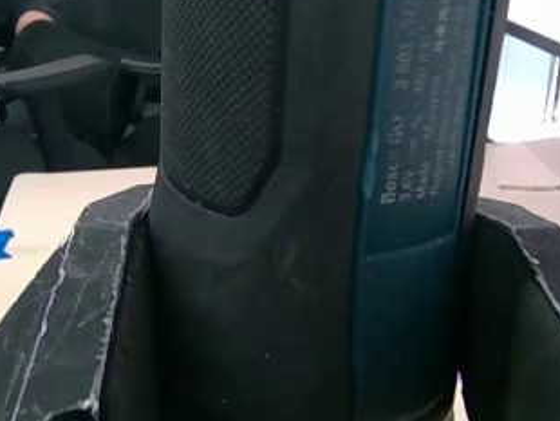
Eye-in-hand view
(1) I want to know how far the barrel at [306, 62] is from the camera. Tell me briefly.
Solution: 6 centimeters or so.
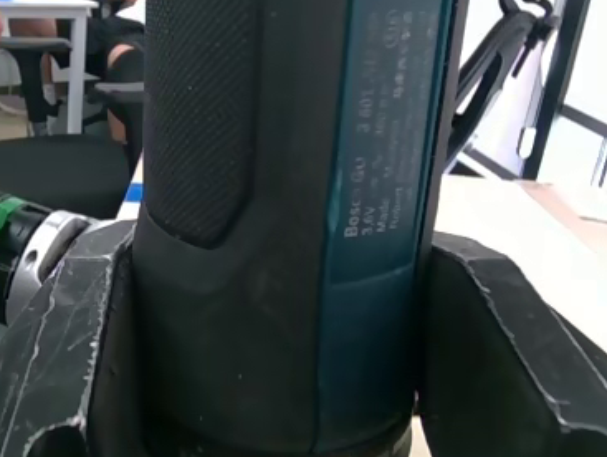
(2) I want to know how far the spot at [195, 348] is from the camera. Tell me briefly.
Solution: 7 centimeters or so.
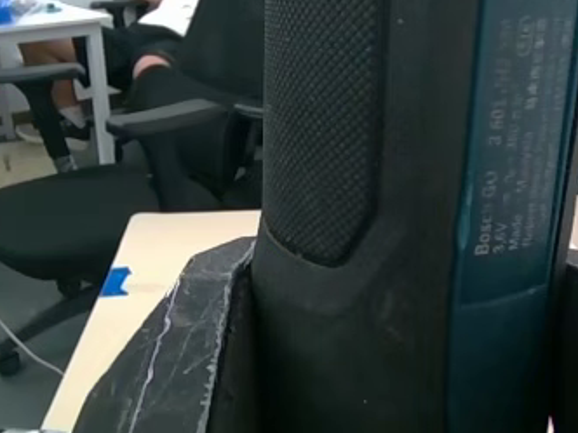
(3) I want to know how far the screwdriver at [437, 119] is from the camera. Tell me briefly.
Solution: 6 centimeters or so.
